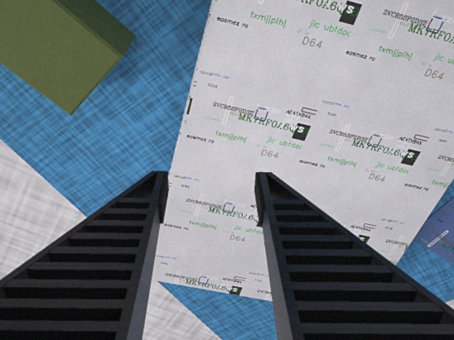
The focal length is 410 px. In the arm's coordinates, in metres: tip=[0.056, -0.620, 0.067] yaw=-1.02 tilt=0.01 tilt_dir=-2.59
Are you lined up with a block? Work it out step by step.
Block: at (12, 11)
Going straight down, the gripper lands at: (213, 56)
Error right in the image ~ -0.082 m
Error up in the image ~ 0.026 m
Image right, in the arm's axes = (cos(yaw), sin(yaw)) = (cos(-1.02), sin(-1.02)) = (0.523, -0.852)
Image up, in the arm's axes = (-sin(yaw), cos(yaw)) = (0.852, 0.523)
Move = error right * image right + error up * image up = -0.082 * (0.523, -0.852) + 0.026 * (0.852, 0.523) = (-0.021, 0.083) m
Target = tip + move = (0.056, -0.620) + (-0.021, 0.083) = (0.035, -0.537) m
Distance to move = sqrt((-0.021)**2 + 0.083**2) = 0.086 m
Lined up (within 0.02 m)? 0.086 >= 0.02, so no
